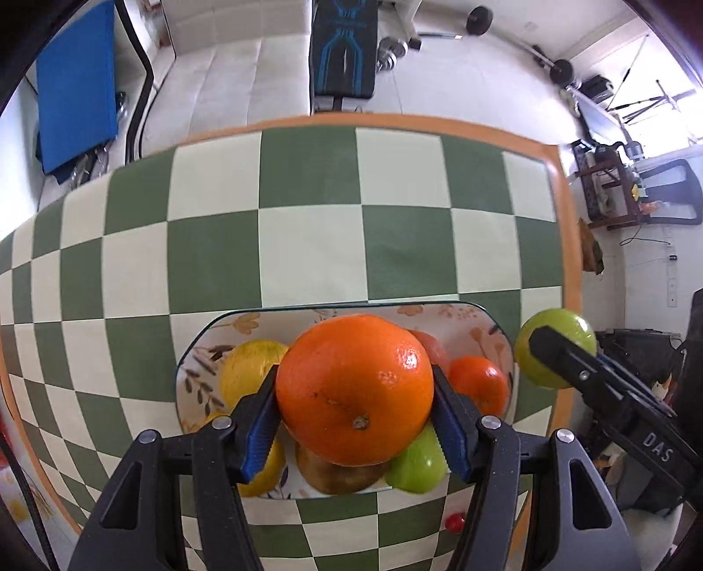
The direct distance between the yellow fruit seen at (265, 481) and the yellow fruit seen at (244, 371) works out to 7.5 cm.
